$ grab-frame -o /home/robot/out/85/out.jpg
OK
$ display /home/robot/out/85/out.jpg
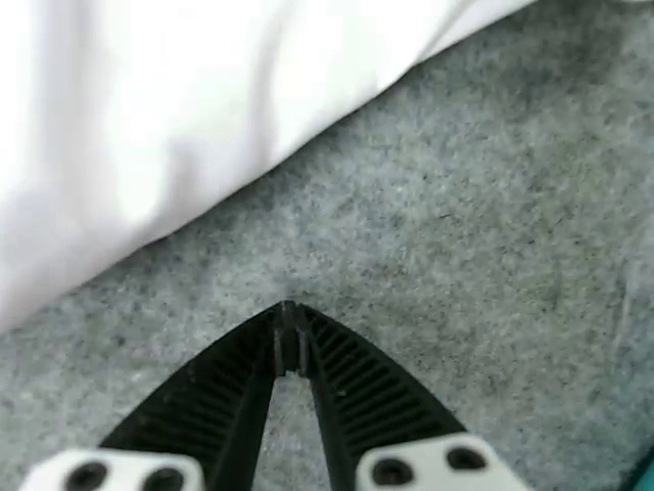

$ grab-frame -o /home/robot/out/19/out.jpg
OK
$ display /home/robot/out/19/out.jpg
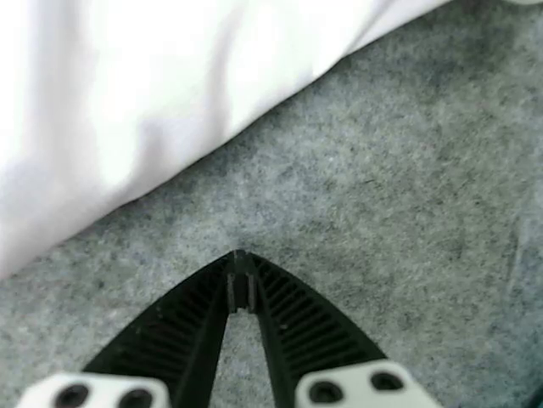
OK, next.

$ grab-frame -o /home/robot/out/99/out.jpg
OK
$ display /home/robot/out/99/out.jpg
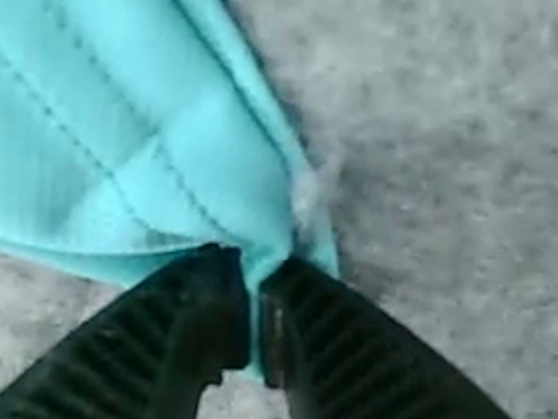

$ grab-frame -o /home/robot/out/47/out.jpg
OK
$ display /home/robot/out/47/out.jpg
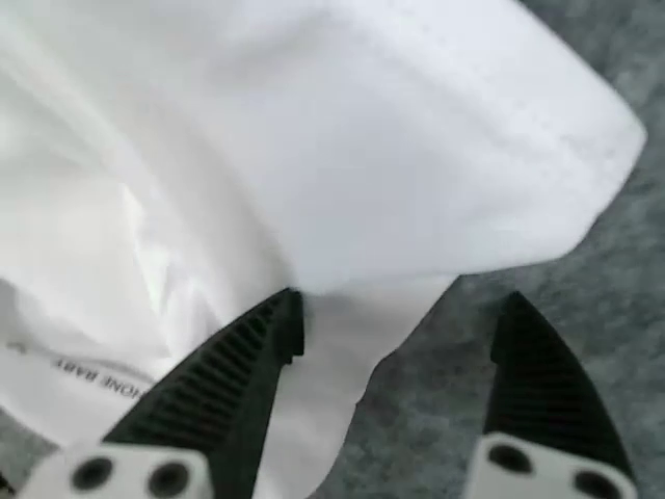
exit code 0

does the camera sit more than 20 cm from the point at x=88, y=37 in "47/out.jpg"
No.
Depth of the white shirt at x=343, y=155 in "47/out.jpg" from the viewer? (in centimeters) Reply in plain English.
I'd estimate 10.2 cm.
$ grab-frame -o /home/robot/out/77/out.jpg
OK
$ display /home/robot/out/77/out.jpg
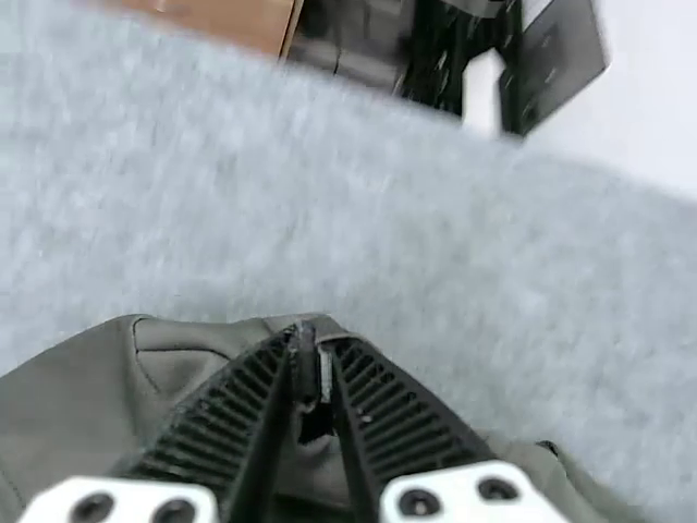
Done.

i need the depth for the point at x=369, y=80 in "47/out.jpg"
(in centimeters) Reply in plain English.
Looks like 9.2 cm.
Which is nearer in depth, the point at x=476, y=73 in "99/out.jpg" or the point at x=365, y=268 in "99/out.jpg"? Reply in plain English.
I'd say the point at x=476, y=73 in "99/out.jpg".
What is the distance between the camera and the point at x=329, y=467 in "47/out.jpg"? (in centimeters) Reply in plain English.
17.4 cm or so.
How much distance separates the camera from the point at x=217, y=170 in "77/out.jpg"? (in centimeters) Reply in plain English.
26.9 cm or so.
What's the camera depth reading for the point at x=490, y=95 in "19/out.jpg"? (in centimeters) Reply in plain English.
Maybe 11.9 cm.
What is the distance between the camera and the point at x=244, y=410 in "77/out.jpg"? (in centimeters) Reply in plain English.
I'd say 9.7 cm.
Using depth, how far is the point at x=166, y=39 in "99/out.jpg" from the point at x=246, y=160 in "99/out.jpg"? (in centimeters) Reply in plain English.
Around 1.8 cm.
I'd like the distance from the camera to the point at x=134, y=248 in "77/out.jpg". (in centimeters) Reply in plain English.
24.2 cm.
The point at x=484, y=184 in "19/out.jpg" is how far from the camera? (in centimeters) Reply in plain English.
12.5 cm.
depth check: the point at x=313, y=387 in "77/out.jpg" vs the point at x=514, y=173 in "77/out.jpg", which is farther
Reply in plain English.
The point at x=514, y=173 in "77/out.jpg" is further.
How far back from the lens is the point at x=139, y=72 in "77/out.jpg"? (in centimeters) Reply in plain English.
Close to 28.0 cm.
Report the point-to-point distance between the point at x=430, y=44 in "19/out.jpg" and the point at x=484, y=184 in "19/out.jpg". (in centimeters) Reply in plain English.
Approximately 4.7 cm.
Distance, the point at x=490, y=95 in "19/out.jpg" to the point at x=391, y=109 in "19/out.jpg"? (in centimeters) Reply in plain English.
Roughly 3.1 cm.
